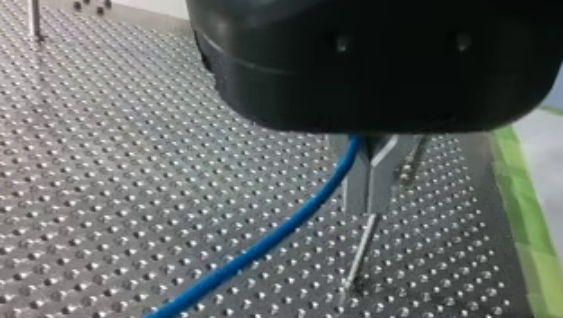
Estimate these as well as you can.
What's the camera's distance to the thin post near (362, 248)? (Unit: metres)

It's 0.400 m away.

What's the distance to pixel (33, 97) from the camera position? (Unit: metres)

0.564 m.

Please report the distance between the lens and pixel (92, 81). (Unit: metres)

Estimated at 0.611 m.

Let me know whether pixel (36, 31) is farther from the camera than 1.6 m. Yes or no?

No.

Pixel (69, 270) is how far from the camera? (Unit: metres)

Approximately 0.392 m.

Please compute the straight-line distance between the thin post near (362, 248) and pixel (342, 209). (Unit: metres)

Roughly 0.102 m.

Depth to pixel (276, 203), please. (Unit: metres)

Roughly 0.490 m.

